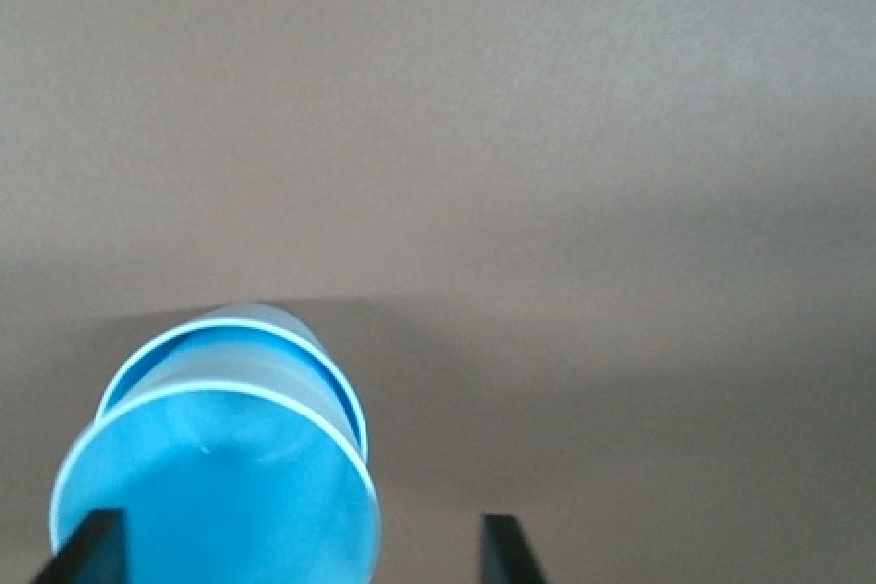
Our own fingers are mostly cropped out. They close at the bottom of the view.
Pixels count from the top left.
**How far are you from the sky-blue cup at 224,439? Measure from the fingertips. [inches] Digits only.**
4.5

